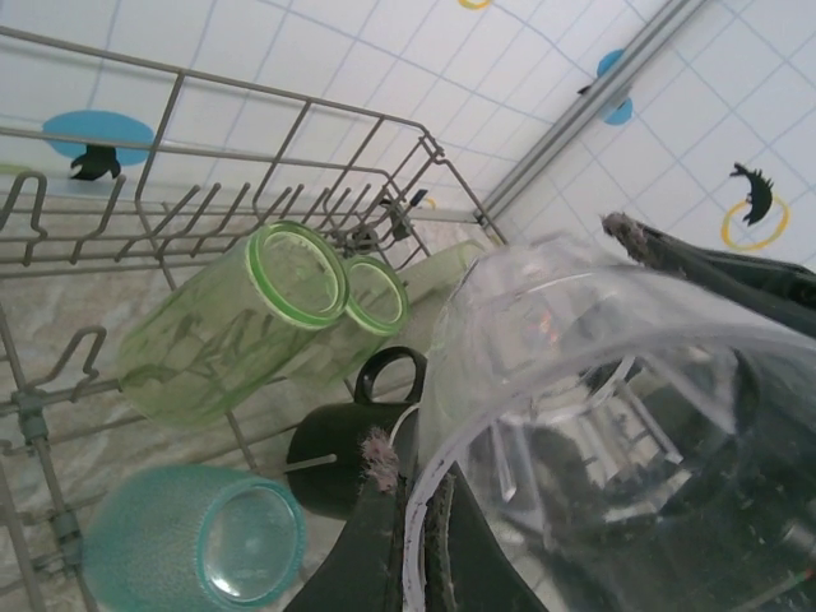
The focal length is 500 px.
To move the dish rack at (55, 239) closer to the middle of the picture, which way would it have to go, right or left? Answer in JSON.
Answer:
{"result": "right"}
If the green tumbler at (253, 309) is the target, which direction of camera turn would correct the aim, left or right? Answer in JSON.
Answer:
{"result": "left"}
